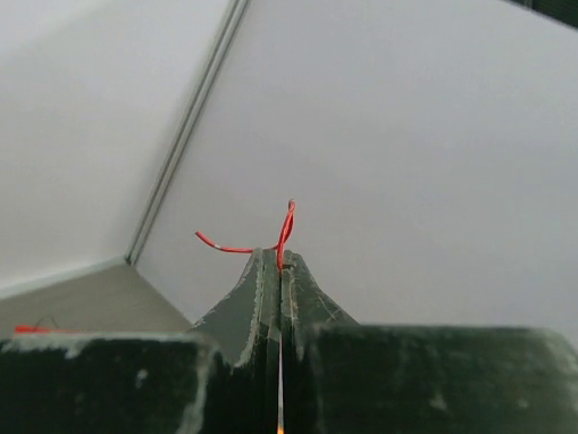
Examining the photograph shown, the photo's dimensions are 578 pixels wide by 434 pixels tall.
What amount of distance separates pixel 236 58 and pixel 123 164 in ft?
1.164

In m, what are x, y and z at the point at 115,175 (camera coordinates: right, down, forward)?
(-0.395, -0.094, 1.007)

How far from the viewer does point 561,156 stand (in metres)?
0.744

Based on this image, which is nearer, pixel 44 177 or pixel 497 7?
pixel 497 7

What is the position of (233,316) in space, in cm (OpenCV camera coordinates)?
(-1.1, 2.0, 8.9)

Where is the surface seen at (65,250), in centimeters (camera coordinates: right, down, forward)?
(-51.3, 7.6, 101.8)

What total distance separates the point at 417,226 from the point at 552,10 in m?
4.024

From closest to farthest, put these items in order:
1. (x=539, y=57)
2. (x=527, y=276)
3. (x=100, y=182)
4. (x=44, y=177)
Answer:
1. (x=539, y=57)
2. (x=527, y=276)
3. (x=44, y=177)
4. (x=100, y=182)

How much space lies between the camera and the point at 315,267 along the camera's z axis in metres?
0.985

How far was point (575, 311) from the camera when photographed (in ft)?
2.512

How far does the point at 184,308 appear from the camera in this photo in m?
1.140

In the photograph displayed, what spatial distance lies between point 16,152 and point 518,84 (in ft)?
2.906

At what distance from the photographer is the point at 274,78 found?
3.198 ft

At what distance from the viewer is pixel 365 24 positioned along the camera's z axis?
2.850ft

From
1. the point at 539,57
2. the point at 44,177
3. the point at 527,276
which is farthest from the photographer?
the point at 44,177

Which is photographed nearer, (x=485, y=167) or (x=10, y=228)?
(x=485, y=167)

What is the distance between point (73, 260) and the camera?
1.057m

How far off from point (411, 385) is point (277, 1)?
40.74 inches

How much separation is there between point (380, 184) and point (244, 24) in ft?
1.566

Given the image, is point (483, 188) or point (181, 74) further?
point (181, 74)

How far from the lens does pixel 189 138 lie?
110.0cm

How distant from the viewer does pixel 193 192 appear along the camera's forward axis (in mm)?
1115

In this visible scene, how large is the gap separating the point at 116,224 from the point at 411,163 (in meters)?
0.724
